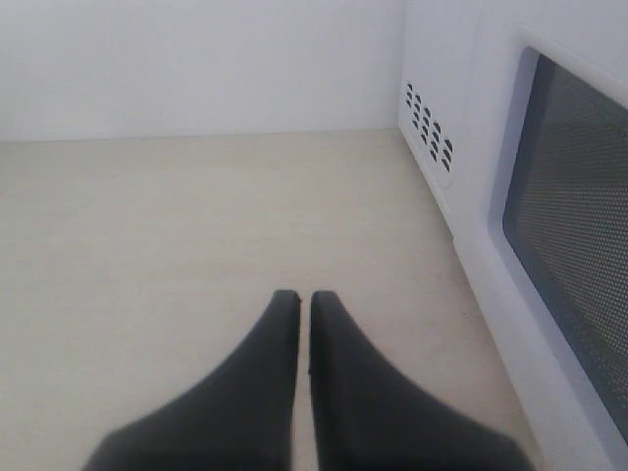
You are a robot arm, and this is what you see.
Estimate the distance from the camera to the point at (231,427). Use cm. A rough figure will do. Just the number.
6
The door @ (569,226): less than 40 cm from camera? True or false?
True
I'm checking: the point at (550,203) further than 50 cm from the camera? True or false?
False
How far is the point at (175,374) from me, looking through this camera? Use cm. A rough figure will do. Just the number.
33
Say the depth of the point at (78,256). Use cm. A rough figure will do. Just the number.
45
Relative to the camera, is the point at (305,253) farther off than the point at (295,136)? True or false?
False
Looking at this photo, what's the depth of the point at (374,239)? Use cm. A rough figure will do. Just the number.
45
